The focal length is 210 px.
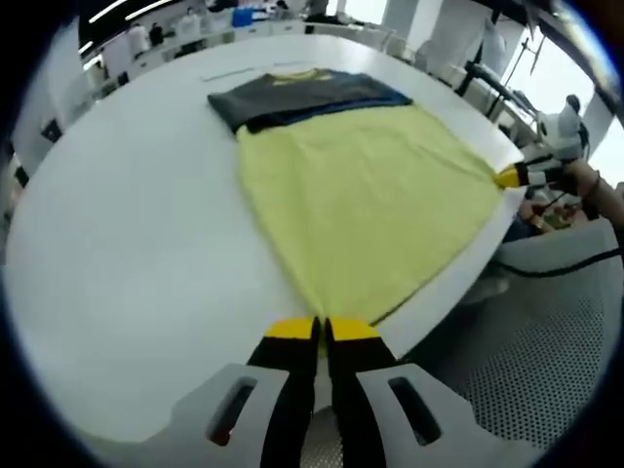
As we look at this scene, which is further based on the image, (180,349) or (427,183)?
(427,183)

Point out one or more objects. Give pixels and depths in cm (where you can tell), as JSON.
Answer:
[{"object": "white table", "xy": [127, 244]}, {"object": "garment", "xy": [366, 200], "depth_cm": 18.8}]

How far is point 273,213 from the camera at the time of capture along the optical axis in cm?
17.1

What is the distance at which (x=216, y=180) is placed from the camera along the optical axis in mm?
183

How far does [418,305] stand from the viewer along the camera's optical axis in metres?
0.143

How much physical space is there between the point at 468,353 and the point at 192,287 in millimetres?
237

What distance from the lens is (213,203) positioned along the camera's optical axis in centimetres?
17.0

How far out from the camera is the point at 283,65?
379mm

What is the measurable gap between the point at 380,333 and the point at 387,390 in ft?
0.294

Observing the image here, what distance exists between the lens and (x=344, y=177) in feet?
0.652

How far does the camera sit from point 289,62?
1.294ft

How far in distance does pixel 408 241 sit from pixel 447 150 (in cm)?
19.5

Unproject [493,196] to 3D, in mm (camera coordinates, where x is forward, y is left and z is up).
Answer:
(225, -260, 47)

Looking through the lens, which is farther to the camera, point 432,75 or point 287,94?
point 432,75

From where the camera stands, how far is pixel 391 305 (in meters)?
0.140

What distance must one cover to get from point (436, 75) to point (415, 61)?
1.418 metres

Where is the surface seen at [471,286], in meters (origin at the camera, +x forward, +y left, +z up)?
(0.154, -0.146, -0.056)
